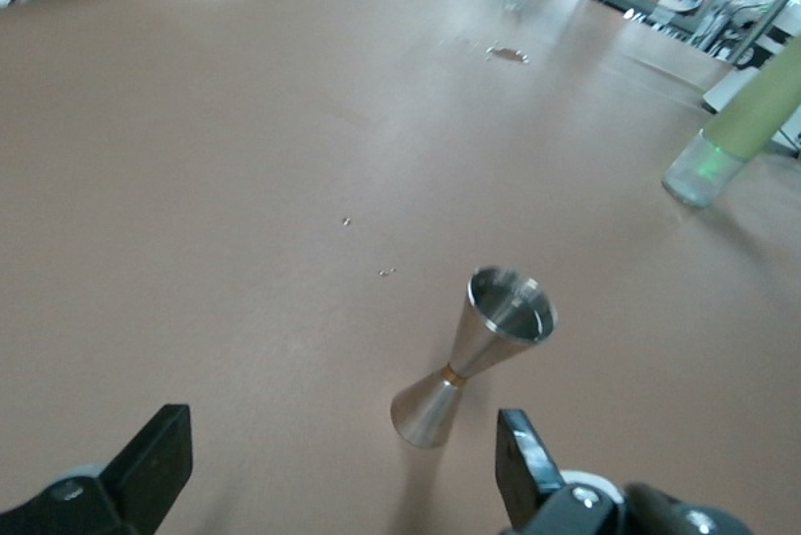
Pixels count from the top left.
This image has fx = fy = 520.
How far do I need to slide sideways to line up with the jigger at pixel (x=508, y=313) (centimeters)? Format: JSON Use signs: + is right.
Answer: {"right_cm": 8.0}
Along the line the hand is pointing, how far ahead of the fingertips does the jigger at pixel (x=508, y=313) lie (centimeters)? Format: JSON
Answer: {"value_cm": 11.2}
